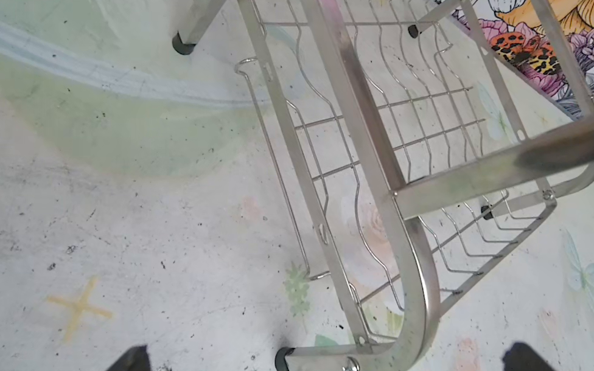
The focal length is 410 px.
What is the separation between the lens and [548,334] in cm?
48.8

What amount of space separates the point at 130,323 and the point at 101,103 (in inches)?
5.01

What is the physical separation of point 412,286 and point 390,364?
4.5cm

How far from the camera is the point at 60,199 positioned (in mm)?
246

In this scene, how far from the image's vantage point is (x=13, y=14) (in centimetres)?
25.4

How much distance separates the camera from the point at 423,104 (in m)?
0.47

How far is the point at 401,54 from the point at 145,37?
29.2cm

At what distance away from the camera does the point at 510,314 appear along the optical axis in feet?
1.49

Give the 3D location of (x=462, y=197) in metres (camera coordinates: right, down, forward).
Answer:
(0.064, 0.004, 0.154)

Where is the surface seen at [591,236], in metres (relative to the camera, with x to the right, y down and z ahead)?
(0.475, 0.076, 0.631)

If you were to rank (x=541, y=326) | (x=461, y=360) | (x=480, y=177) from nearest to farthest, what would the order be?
(x=480, y=177), (x=461, y=360), (x=541, y=326)

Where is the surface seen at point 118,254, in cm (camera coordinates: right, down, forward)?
(-10.3, 3.6, 25.7)

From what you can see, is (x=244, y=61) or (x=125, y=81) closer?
(x=125, y=81)

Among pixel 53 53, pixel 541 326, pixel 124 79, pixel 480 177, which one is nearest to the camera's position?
pixel 480 177

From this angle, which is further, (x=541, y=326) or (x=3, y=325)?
(x=541, y=326)

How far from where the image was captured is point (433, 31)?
0.52 metres

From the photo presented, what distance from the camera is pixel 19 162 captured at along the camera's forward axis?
0.786 ft

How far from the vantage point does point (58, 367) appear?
0.754 ft

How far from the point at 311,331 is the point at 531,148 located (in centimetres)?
22.2

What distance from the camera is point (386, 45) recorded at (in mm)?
456

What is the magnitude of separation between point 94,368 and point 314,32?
200 millimetres

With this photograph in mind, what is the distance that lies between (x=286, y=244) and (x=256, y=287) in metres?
0.04

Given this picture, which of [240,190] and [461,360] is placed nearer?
[240,190]
